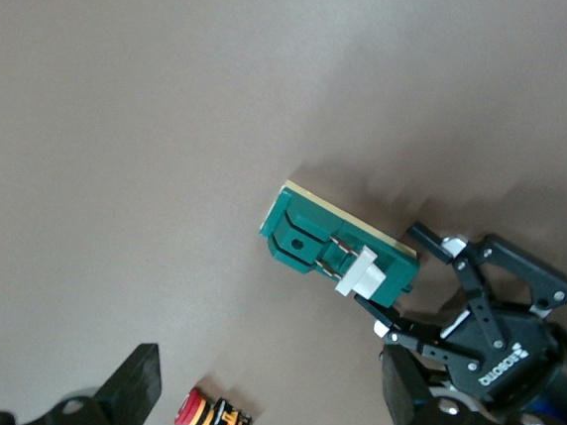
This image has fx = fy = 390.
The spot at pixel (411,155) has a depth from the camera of 27.6 centimetres.
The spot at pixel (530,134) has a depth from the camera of 25.6 centimetres.
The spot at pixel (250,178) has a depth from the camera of 30.8 centimetres.
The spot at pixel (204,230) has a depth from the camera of 33.3 centimetres.
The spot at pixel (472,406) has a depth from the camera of 31.2 centimetres.
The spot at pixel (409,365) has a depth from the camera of 12.9 centimetres.
